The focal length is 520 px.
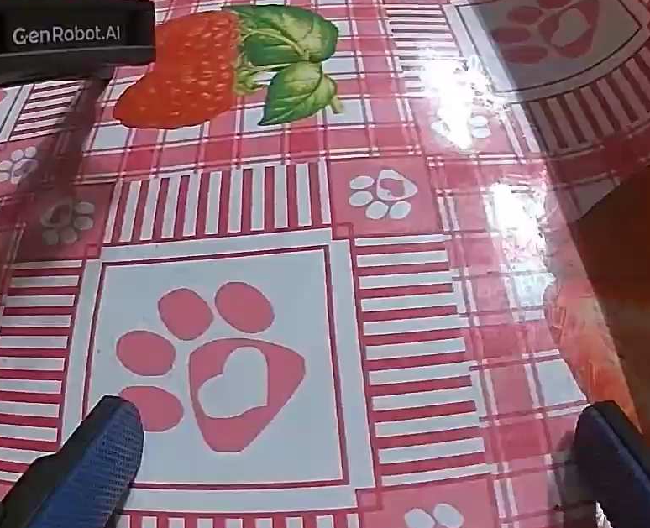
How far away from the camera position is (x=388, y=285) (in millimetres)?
131

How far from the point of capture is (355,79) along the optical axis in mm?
175

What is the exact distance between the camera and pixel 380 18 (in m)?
0.197

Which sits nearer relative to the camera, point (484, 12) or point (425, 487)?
point (425, 487)

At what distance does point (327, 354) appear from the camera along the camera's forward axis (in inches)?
4.82

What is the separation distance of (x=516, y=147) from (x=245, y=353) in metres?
0.105

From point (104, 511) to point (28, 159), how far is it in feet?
0.428

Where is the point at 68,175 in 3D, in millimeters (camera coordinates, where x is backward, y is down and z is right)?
(-158, -29, -87)

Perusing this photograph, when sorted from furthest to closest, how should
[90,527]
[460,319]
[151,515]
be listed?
[460,319]
[151,515]
[90,527]

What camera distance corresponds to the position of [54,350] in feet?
0.410

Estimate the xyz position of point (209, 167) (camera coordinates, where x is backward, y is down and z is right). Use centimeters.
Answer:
(-15.6, -3.0, -3.6)

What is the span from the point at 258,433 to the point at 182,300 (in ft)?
0.135

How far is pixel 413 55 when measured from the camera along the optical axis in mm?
182

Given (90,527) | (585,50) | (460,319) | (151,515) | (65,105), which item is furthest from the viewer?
(65,105)

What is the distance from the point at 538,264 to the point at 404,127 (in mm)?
63

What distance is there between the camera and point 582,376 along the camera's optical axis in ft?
0.374

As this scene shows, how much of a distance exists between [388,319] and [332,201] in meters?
0.040

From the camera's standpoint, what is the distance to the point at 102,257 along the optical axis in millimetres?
140

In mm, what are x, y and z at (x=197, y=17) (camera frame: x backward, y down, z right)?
(-205, -108, -57)

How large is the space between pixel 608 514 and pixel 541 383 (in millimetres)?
37

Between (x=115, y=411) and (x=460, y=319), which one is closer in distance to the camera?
(x=115, y=411)

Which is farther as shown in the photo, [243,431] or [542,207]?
[542,207]

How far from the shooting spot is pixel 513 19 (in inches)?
7.32
